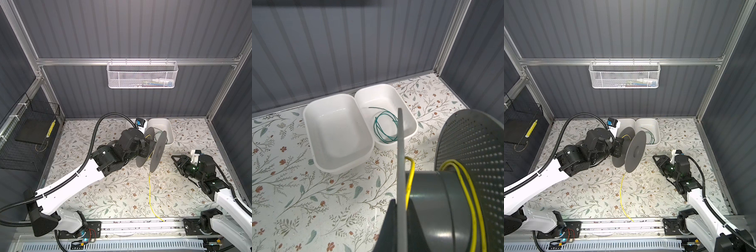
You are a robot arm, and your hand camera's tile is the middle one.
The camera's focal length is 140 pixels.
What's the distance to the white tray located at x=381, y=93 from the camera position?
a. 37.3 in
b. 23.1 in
b
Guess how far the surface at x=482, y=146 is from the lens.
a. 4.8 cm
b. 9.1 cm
b
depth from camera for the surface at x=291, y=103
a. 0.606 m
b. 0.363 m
a
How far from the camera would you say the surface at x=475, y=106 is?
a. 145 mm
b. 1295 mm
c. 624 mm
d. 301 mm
c
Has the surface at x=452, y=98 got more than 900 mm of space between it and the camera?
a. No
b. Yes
a
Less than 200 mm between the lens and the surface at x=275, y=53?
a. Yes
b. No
b
